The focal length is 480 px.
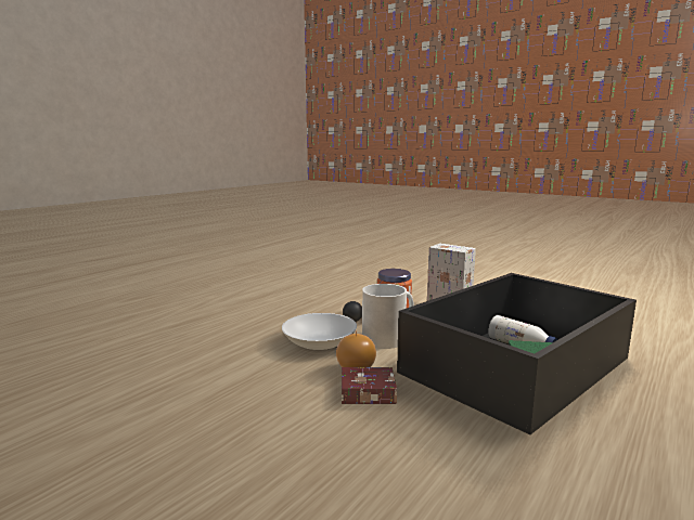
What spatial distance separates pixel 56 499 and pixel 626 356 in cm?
95.9

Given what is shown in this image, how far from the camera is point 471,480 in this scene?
1.986 ft

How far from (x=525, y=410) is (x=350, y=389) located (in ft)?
0.861

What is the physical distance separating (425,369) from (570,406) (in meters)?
0.234

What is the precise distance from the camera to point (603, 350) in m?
0.841

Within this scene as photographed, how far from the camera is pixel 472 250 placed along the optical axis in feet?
3.763

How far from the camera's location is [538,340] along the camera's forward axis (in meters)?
0.938

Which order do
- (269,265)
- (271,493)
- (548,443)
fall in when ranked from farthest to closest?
(269,265), (548,443), (271,493)

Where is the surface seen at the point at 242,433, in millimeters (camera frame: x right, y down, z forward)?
(-152, 253, 702)

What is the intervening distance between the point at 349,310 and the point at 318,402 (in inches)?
13.62

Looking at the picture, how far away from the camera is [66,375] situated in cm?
87.8

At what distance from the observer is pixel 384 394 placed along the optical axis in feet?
2.547

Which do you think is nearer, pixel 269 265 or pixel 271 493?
pixel 271 493

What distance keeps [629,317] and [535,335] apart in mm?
171

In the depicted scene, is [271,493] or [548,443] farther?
[548,443]

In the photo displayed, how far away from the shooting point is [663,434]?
0.698 meters

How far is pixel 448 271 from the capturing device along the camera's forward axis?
3.784ft

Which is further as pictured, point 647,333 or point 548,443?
point 647,333

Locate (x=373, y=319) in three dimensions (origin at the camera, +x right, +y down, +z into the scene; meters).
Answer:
(0.054, 0.120, 0.979)

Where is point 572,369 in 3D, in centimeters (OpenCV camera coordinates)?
(35.3, 17.3, 76.0)

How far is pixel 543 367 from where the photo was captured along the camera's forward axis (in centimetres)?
68.7

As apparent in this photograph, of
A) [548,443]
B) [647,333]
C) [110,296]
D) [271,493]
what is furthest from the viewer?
[110,296]

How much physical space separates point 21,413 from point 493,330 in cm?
85.4
